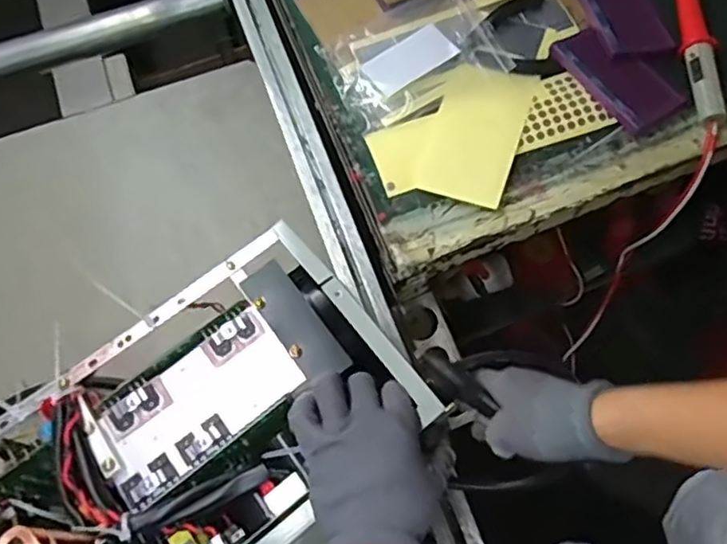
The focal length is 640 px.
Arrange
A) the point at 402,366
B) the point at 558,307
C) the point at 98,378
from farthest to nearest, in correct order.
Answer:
the point at 558,307, the point at 98,378, the point at 402,366

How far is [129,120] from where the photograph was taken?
0.773 metres

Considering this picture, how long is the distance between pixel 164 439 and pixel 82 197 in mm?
370

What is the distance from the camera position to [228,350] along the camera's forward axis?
541 mm

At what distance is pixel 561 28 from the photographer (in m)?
0.760

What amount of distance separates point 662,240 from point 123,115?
114.8cm

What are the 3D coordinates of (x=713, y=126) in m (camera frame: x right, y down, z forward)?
(0.395, -0.164, 0.676)

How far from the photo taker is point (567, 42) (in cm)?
71.9

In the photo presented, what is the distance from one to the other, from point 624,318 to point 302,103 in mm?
1016

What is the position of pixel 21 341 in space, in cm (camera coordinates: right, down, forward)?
(-35.4, 7.1, 70.7)

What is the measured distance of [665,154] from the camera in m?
0.688

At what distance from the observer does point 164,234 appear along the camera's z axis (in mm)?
730

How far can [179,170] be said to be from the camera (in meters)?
0.751

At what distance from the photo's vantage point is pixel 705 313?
4.619 ft

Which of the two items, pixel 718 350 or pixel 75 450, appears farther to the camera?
pixel 718 350

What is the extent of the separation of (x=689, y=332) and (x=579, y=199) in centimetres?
94.0

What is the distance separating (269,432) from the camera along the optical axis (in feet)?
1.688

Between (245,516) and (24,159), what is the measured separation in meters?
0.520

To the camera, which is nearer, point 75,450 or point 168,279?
point 75,450

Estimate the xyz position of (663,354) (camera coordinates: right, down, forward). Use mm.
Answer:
(710, 196, 1451)

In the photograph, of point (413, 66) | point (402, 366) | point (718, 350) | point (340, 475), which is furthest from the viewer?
point (718, 350)

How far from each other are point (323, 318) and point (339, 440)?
0.401 ft

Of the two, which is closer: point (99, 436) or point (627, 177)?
point (99, 436)
